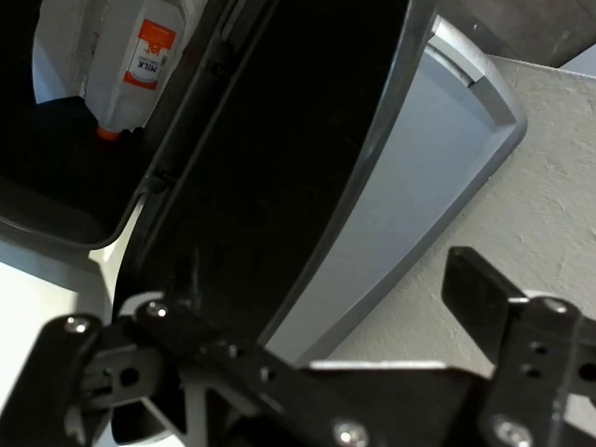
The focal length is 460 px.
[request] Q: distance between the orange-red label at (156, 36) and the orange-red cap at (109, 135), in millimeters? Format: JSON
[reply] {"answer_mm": 190}
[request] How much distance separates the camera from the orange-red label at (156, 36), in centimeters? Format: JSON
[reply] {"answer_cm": 72.4}
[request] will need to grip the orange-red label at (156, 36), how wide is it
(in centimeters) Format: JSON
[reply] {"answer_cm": 5.7}
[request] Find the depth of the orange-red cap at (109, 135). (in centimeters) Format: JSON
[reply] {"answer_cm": 80.4}
